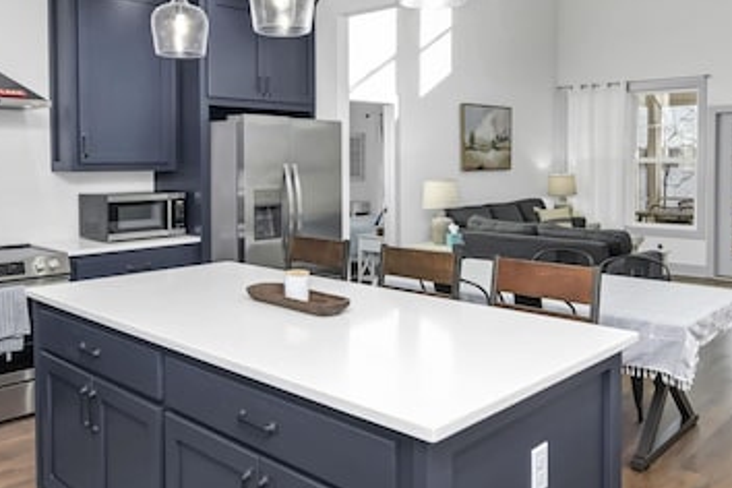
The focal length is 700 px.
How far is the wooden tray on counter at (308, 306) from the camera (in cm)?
237.9
